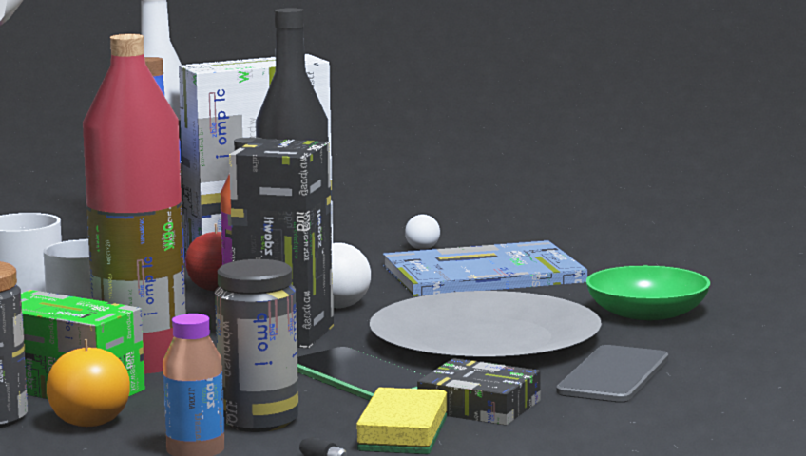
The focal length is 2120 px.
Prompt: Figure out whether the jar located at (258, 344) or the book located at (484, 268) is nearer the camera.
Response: the jar

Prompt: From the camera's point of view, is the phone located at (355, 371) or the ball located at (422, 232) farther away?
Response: the ball

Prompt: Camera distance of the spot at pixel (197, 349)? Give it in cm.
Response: ~174 cm

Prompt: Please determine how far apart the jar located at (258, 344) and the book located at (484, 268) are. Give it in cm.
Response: ~54 cm

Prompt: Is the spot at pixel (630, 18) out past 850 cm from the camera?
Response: nope

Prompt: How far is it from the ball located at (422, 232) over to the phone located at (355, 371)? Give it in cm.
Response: ~47 cm

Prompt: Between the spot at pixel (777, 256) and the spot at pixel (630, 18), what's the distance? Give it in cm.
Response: ~186 cm

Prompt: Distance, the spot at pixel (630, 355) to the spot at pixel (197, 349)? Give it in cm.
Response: ~46 cm

